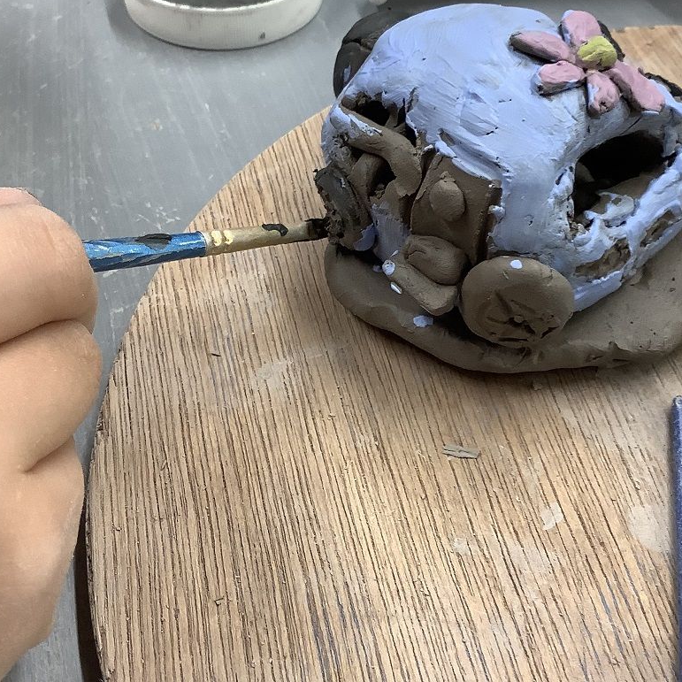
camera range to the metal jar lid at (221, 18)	40.6 centimetres
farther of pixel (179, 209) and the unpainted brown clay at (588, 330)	pixel (179, 209)
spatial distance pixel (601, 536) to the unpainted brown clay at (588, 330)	4.7 centimetres
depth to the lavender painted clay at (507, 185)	27.0 centimetres
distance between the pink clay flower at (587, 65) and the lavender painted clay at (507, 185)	3.3 centimetres
